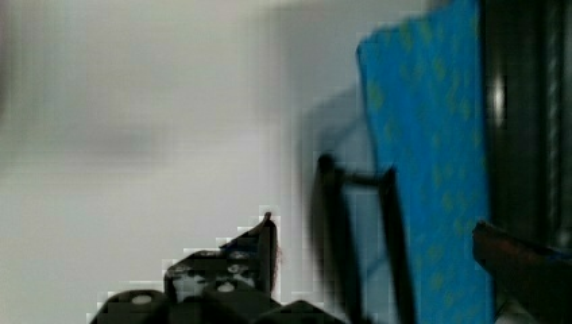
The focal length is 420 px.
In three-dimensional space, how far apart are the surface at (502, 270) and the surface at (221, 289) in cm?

10 cm.

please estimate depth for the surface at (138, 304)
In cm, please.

9 cm.

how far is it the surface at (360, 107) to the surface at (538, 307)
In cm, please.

23 cm.

